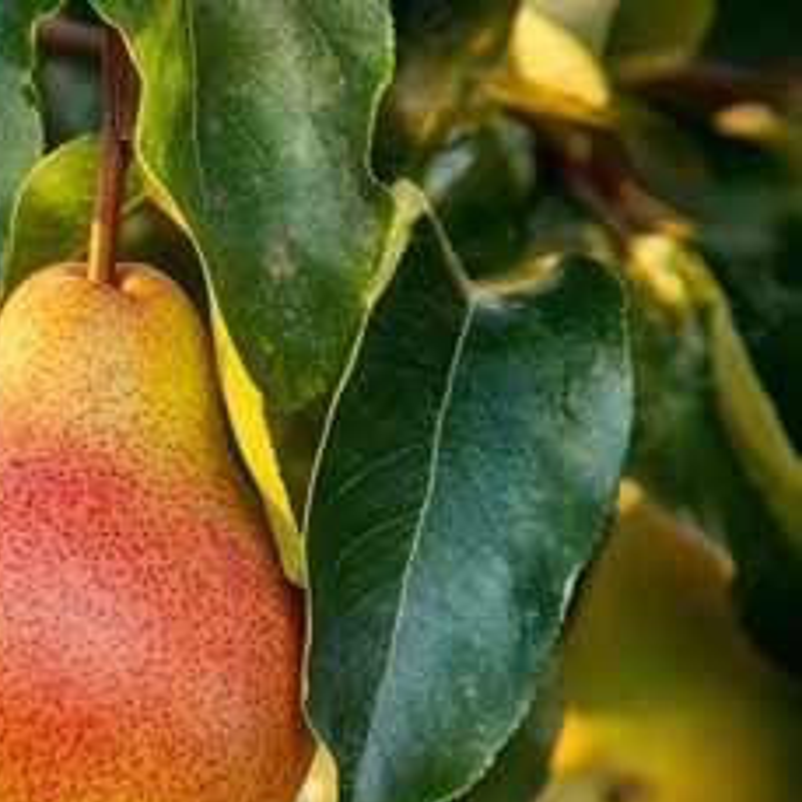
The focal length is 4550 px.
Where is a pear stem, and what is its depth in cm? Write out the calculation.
Location: (113, 155)
Opposite edges: (103, 281), (120, 33)
Apparent span = √((120 − 103)² + (281 − 33)²) = 249 px
Actual span ≈ 3.3 cm
Depth = focal length × actual span ÷ apparent span = 4550 × 3.3 ÷ 249 = 60.3 cm
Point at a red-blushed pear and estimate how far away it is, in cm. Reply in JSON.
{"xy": [50, 646], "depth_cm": 57.6}
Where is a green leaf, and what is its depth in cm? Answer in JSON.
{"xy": [453, 527], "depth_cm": 60.3}
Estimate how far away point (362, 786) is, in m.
0.59
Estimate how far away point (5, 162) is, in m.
0.58
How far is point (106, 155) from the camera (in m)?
0.61
